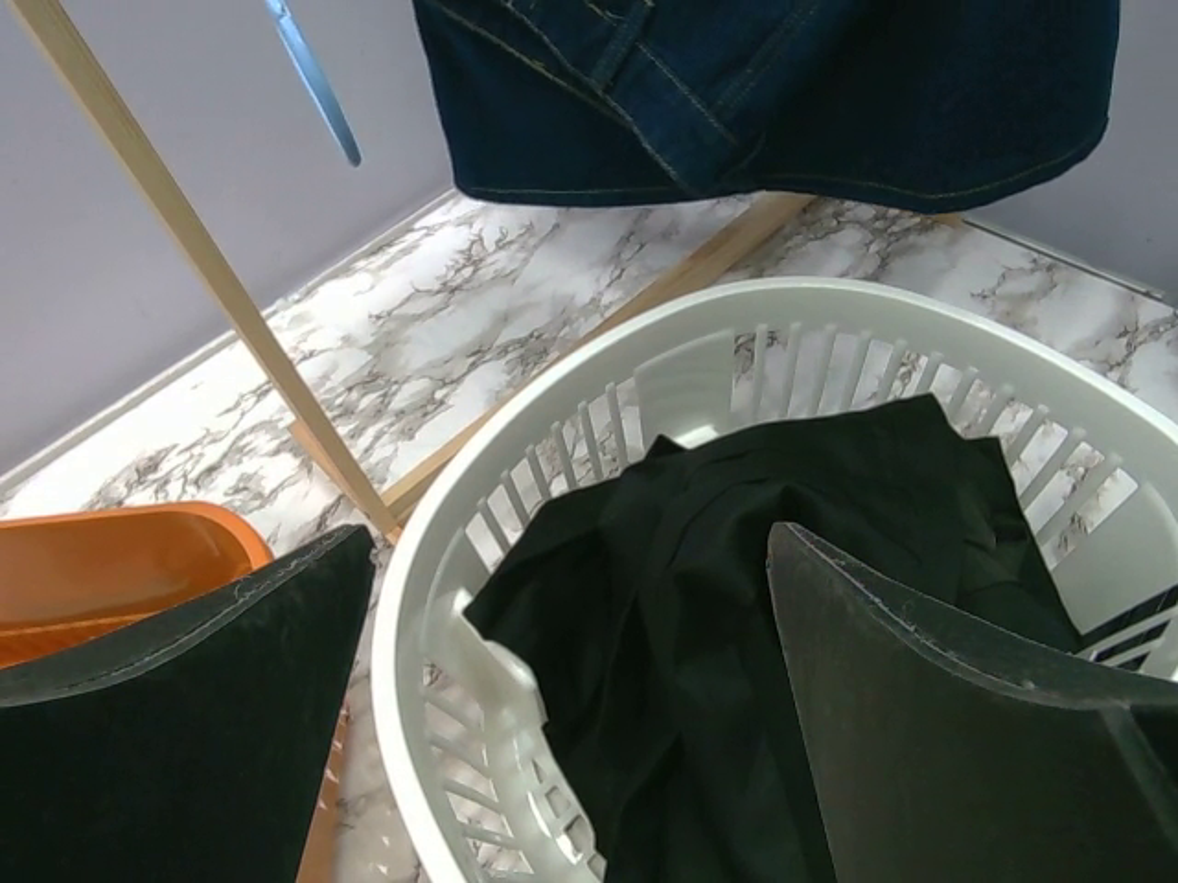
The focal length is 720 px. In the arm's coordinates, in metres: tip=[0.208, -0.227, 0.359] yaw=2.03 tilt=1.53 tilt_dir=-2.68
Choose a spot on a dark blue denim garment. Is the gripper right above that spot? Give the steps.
Dark blue denim garment: at (923, 105)
Where the gripper would land: (619, 782)
Error right in the picture ≈ 0.185 m
Error up in the picture ≈ 0.318 m
Picture right, in the arm's axes = (cos(yaw), sin(yaw)) = (cos(2.03), sin(2.03)) = (-0.443, 0.896)
Picture up, in the arm's axes = (-sin(yaw), cos(yaw)) = (-0.896, -0.443)
Move = error right * picture right + error up * picture up = 0.185 * (-0.443, 0.896) + 0.318 * (-0.896, -0.443) = (-0.367, 0.025) m
New position = tip + move = (0.208, -0.227) + (-0.367, 0.025) = (-0.159, -0.202) m
Length of the move = sqrt((-0.367)^2 + 0.025^2) = 0.368 m
Lined up (within 0.02 m)? 0.368 >= 0.02, so no
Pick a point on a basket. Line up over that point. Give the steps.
Basket: at (729, 357)
Where the gripper would land: (619, 782)
Error right in the picture ≈ 0.080 m
Error up in the picture ≈ 0.266 m
Picture right, in the arm's axes = (cos(yaw), sin(yaw)) = (cos(2.03), sin(2.03)) = (-0.443, 0.896)
Picture up, in the arm's axes = (-sin(yaw), cos(yaw)) = (-0.896, -0.443)
Move = error right * picture right + error up * picture up = 0.080 * (-0.443, 0.896) + 0.266 * (-0.896, -0.443) = (-0.274, -0.046) m
New position = tip + move = (0.208, -0.227) + (-0.274, -0.046) = (-0.066, -0.273) m
Length of the move = sqrt((-0.274)^2 + (-0.046)^2) = 0.278 m
Lined up to begin with (within 0.02 m)? 0.278 >= 0.02, so no
